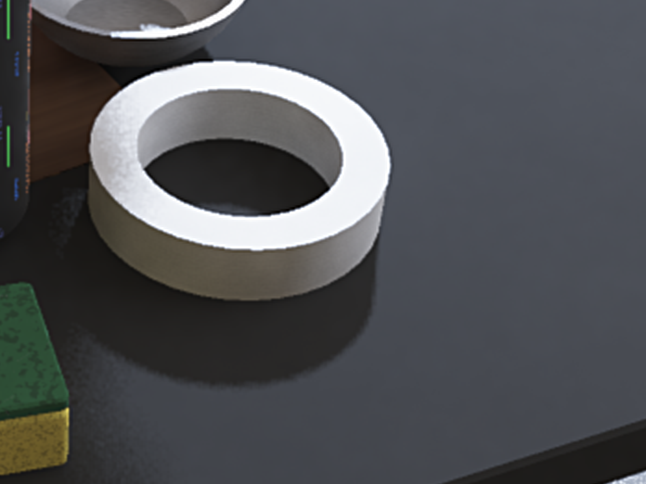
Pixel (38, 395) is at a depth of 22.2 inches.
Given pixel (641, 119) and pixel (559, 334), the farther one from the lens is pixel (641, 119).
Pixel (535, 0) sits 32.4 inches from the camera.
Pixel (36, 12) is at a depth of 28.3 inches.
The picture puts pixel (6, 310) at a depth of 23.3 inches.
